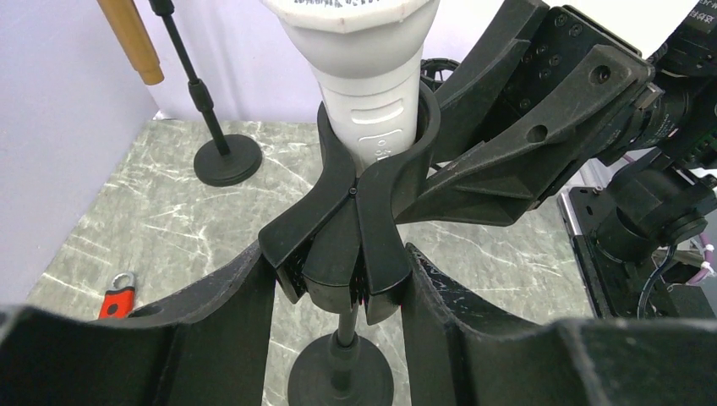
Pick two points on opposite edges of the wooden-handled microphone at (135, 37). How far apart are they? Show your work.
Physical span ≈ 3.1 cm
Endpoints: (121, 45), (146, 32)
Span in pixels = √((146 − 121)² + (45 − 32)²) = 28 px
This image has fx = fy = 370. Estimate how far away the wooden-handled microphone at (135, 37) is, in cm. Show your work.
Depth = focal length × physical span ÷ span in pixels = 370 × 3.1 ÷ 28 = 41.0 cm
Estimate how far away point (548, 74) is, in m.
0.19
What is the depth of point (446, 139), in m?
0.21
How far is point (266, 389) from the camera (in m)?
0.39
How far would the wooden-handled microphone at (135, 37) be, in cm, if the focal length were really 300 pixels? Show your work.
Depth = focal length × physical span ÷ span in pixels = 300 × 3.1 ÷ 28 = 33.2 cm
